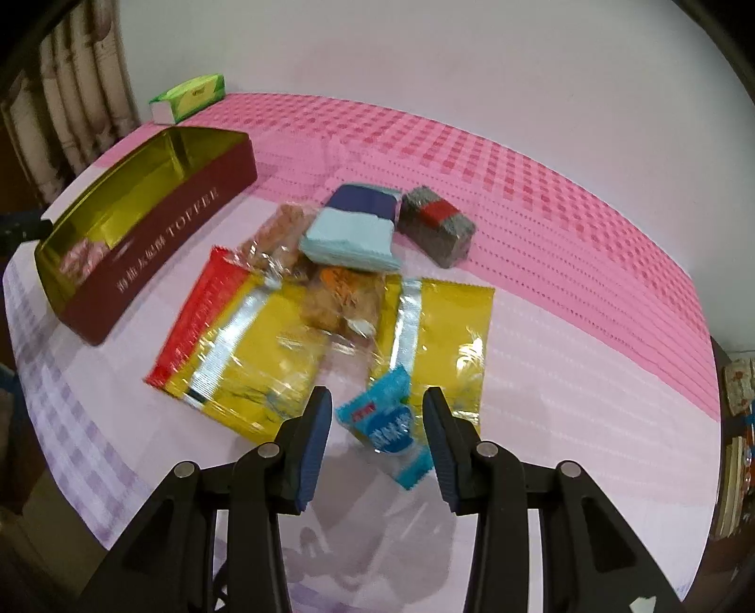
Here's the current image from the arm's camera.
distance from camera to the small blue packet seen at column 387, row 425, in cm? Round it. Reply in plain English. -> Approximately 13 centimeters.
nearer the camera? the gold tin or the yellow packet seen at column 444, row 330
Reply in plain English. -> Looks like the yellow packet.
Who's closer to the camera, the grey-and-red box or the pale blue packet seen at column 349, row 236? Reply in plain English. -> The nearer one is the pale blue packet.
